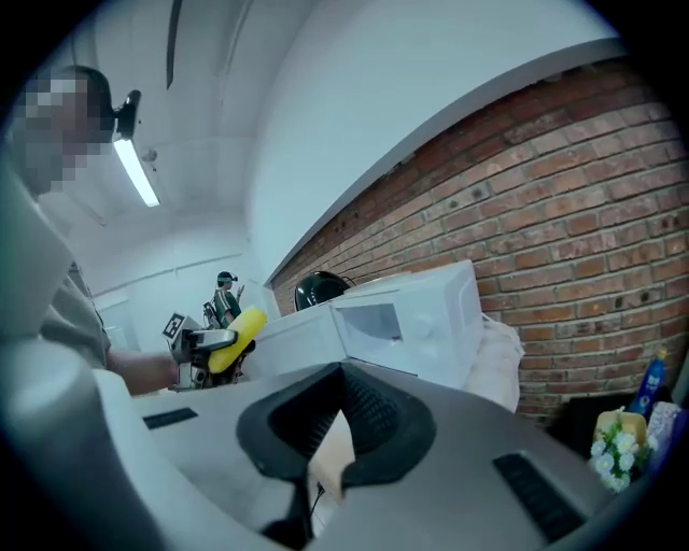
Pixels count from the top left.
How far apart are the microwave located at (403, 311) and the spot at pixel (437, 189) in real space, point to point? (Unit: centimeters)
Roughly 45.1 centimeters.
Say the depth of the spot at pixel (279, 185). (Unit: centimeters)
Roughly 115.8 centimeters.
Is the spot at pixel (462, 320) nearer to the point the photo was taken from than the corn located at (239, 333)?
No.
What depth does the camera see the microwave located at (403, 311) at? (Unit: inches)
Roughly 12.6 inches.
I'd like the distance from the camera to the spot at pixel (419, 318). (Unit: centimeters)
Roughly 29.2 centimeters.
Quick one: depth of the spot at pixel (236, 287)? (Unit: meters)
Roughly 2.494 meters.
